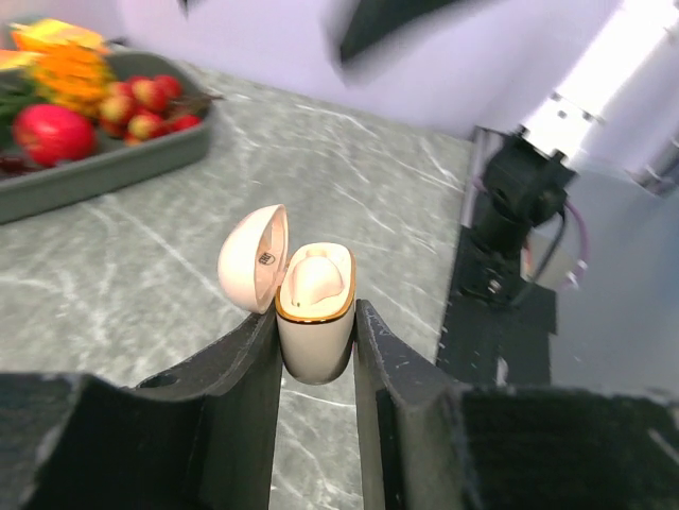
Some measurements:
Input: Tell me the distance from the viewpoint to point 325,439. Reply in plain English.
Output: Its depth is about 356 mm.
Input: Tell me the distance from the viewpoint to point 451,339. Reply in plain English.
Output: Its depth is about 436 mm.
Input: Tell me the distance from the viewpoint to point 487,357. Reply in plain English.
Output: Its depth is about 424 mm.
